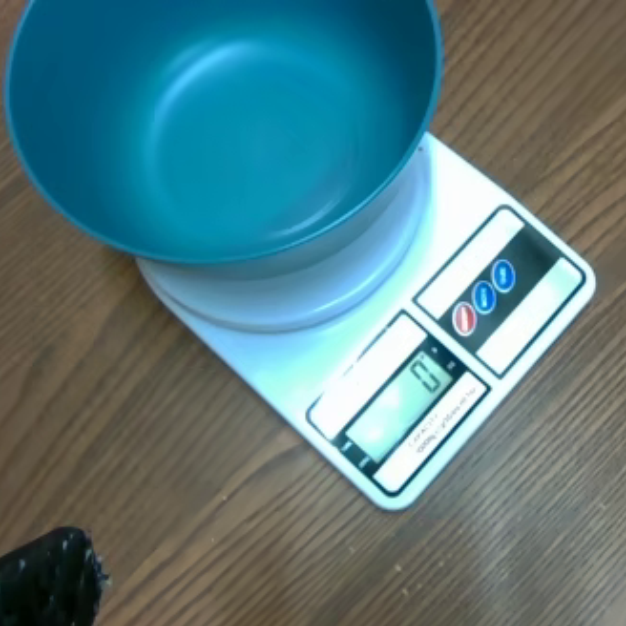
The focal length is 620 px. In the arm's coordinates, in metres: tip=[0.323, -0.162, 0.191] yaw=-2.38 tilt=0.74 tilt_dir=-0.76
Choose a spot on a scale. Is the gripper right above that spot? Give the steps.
Scale: at (418, 373)
Where the gripper would land: (415, 539)
Error right in the picture: about 0.001 m
Error up in the picture: about 0.074 m
Picture right, in the arm's axes = (cos(yaw), sin(yaw)) = (cos(-2.38), sin(-2.38)) = (-0.724, -0.690)
Picture up, in the arm's axes = (-sin(yaw), cos(yaw)) = (0.690, -0.724)
Move = error right * picture right + error up * picture up = 0.001 * (-0.724, -0.690) + 0.074 * (0.690, -0.724) = (0.050, -0.054) m
New position = tip + move = (0.323, -0.162) + (0.050, -0.054) = (0.373, -0.216) m
Length of the move = sqrt(0.050^2 + (-0.054)^2) = 0.074 m
Lined up (within 0.02 m)? 0.074 >= 0.02, so no
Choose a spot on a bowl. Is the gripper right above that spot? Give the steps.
Bowl: at (226, 126)
Where the gripper would land: (415, 539)
Error right in the picture: about -0.091 m
Error up in the picture: about 0.186 m
Picture right, in the arm's axes = (cos(yaw), sin(yaw)) = (cos(-2.38), sin(-2.38)) = (-0.724, -0.690)
Picture up, in the arm's axes = (-sin(yaw), cos(yaw)) = (0.690, -0.724)
Move = error right * picture right + error up * picture up = -0.091 * (-0.724, -0.690) + 0.186 * (0.690, -0.724) = (0.194, -0.072) m
New position = tip + move = (0.323, -0.162) + (0.194, -0.072) = (0.517, -0.234) m
Length of the move = sqrt(0.194^2 + (-0.072)^2) = 0.207 m
Lined up (within 0.02 m)? 0.207 >= 0.02, so no
